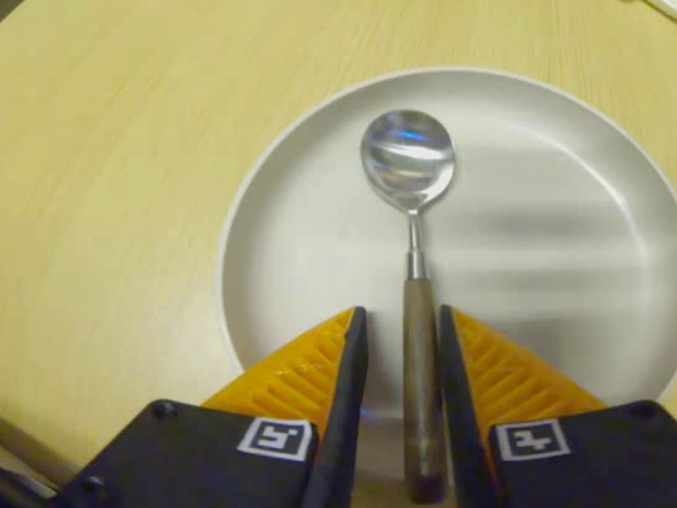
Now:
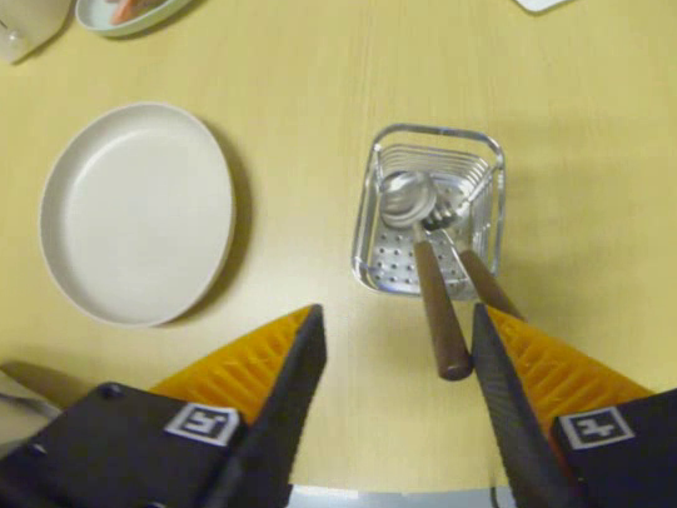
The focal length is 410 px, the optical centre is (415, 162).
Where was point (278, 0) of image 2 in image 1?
[596, 5]
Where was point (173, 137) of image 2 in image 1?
[529, 135]
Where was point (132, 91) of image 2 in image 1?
[408, 54]
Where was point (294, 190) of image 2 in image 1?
out of view
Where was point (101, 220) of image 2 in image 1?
[369, 256]
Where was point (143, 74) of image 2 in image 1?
[425, 36]
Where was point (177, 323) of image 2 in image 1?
hidden
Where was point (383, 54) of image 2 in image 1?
out of view
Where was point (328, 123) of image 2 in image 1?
out of view
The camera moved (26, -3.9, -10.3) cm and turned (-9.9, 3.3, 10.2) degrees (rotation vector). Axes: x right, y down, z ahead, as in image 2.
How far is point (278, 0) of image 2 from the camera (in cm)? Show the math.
Same point in image 1: (596, 5)
Lens distortion: too large to triangulate
Estimated depth ≈ 39.9 cm
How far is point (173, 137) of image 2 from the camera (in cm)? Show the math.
Same point in image 1: (529, 135)
Lens distortion: too large to triangulate
Estimated depth ≈ 32.2 cm
